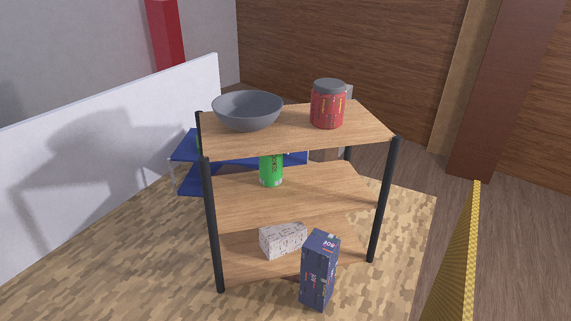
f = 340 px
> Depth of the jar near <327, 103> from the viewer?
Approx. 75 centimetres
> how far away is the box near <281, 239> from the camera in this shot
Approx. 95 centimetres
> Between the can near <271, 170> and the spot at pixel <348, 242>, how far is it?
Approx. 36 centimetres
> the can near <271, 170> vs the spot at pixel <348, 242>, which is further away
The spot at pixel <348, 242>
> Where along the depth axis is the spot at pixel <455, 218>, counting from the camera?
Approx. 251 centimetres
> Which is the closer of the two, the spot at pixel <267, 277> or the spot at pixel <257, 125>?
The spot at pixel <257, 125>
